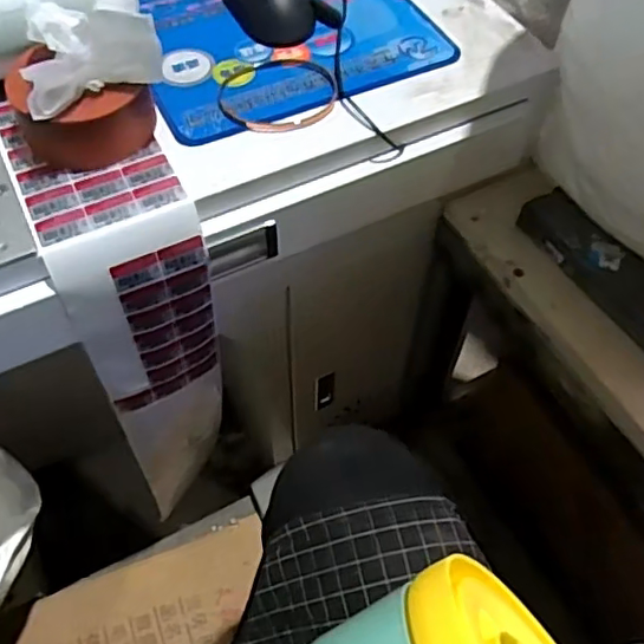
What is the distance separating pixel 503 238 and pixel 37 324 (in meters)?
0.402

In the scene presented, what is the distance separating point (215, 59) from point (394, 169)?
17.7cm

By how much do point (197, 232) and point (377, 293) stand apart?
290 mm

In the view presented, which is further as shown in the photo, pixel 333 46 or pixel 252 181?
pixel 333 46

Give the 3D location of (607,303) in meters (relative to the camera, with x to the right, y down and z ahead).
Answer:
(0.239, -0.016, 0.567)

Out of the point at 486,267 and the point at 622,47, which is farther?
the point at 486,267

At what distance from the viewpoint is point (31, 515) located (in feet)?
2.286

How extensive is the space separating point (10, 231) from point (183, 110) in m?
0.164

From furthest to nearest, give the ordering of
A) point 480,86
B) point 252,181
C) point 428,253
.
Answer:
1. point 428,253
2. point 480,86
3. point 252,181

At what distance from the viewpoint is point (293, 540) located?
431 millimetres

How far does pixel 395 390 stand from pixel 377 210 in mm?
414

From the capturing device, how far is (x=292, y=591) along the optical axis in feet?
1.409

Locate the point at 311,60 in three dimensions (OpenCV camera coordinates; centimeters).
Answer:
(-0.9, -21.8, 56.5)

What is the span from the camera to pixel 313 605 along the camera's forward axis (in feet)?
1.372

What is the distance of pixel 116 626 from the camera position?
0.819 meters

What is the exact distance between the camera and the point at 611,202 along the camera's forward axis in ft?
1.754

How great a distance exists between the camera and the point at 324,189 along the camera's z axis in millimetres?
530

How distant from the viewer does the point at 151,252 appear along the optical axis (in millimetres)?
481

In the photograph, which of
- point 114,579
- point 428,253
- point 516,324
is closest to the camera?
point 516,324

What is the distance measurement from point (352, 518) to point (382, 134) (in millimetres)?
288

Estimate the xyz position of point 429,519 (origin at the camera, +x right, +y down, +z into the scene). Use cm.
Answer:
(6.8, 12.6, 42.7)

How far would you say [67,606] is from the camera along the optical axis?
826 mm
